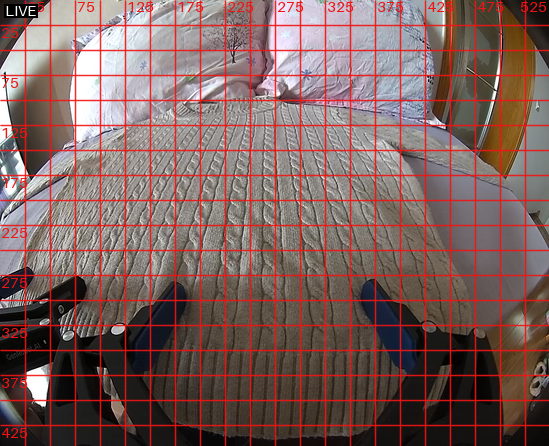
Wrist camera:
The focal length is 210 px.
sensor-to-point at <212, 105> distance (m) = 0.37
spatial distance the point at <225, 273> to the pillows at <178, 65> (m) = 0.45
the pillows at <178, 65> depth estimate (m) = 0.32
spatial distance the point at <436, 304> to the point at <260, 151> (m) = 0.24
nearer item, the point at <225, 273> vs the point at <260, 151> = point at <225, 273>
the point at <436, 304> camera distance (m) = 0.11
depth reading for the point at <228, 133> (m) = 0.29
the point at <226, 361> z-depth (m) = 0.10
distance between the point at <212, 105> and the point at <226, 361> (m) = 0.44
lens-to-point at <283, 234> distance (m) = 0.16
